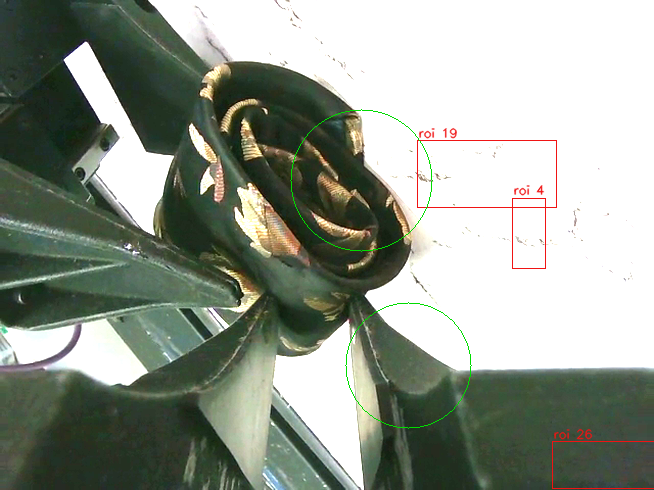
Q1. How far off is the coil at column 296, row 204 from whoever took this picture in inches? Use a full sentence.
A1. From the viewpoint of this photo, the coil at column 296, row 204 is 4.7 in away.

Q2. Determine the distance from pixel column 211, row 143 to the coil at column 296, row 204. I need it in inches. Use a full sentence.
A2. Taking depth into account, pixel column 211, row 143 and the coil at column 296, row 204 are 1.2 in apart.

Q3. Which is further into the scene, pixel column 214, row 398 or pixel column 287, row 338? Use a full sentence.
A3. Checking pixel column 214, row 398 against pixel column 287, row 338, the farther from the camera turns out to be pixel column 287, row 338.

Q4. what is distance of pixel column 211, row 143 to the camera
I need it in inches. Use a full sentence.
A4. The estimated depth of pixel column 211, row 143 from the camera is 4.5 in.

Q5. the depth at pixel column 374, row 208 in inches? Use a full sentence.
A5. From the lens, pixel column 374, row 208 is about 5.8 in away.

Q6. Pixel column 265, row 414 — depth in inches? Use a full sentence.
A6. In this image, the depth of pixel column 265, row 414 is roughly 4.4 in.

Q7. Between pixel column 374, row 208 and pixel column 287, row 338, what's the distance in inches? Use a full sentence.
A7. The actual distance between pixel column 374, row 208 and pixel column 287, row 338 is close to 2.3 in.

